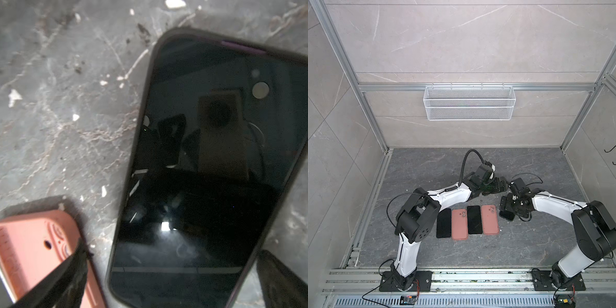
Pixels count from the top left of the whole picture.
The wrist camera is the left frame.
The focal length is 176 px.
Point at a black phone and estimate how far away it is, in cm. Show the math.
Location: (218, 163)
Opposite edges: (130, 162), (284, 196)
Span in the image = sqrt((284 - 130)^2 + (196 - 162)^2) = 158 px
Physical span ≈ 8.3 cm
Depth = focal length * physical span / span in the image = 176 * 8.3 / 158 = 9.2 cm
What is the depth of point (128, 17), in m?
0.087
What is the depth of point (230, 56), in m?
0.080
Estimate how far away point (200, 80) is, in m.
0.084
